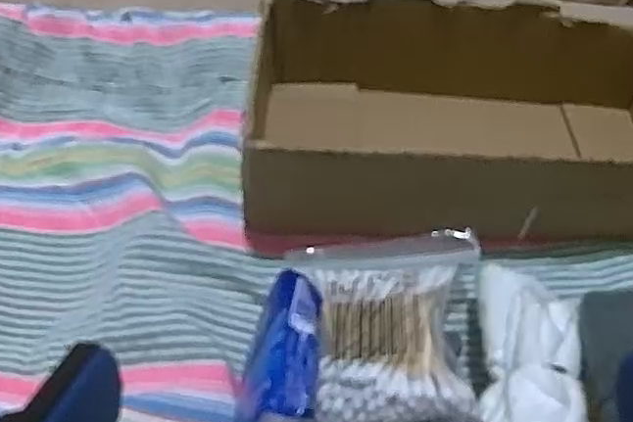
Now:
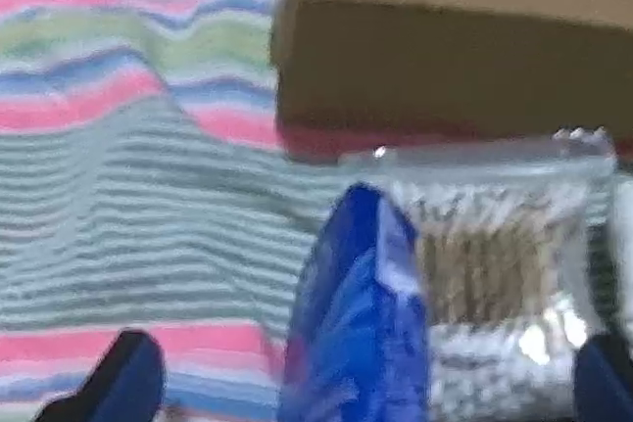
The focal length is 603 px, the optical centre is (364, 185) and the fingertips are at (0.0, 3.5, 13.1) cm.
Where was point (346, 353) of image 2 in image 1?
[266, 369]
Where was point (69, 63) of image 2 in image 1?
[92, 183]
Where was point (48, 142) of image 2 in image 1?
[79, 241]
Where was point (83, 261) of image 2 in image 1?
[108, 323]
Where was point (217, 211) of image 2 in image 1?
[200, 290]
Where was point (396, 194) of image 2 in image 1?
[316, 277]
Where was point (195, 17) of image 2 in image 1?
[186, 148]
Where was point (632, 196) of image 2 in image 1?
[493, 276]
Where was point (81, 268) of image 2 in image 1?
[106, 327]
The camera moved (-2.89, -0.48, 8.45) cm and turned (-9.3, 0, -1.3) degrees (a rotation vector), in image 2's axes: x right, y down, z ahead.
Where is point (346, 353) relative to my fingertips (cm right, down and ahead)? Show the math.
Same point in image 1: (266, 369)
Lens distortion: too large to triangulate
Estimated depth ≈ 11.2 cm
Right of the camera = (x − centre x) × depth ÷ focal length = (346 − 364) × 11.2 ÷ 603 = -0.3 cm
Down from the camera = (y − centre y) × depth ÷ focal length = (353 − 185) × 11.2 ÷ 603 = 3.1 cm
From the fingertips = (right, down, depth) − fingertips = (-0.3, 3.1, 11.2) − (0.0, 3.5, 13.1) = (-0.3, -0.4, -1.9) cm
Is that point where the fingertips would close? yes
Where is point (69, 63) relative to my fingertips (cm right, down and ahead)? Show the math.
Same point in image 1: (92, 183)
Lens distortion: too large to triangulate
Estimated depth ≈ 21.9 cm
Right of the camera ≈ -11.9 cm
Down from the camera ≈ -4.9 cm
From the fingertips = (right, down, depth) − fingertips = (-11.9, -4.9, 21.9) − (0.0, 3.5, 13.1) = (-11.9, -8.4, 8.8) cm
Is that point where the fingertips would close? no
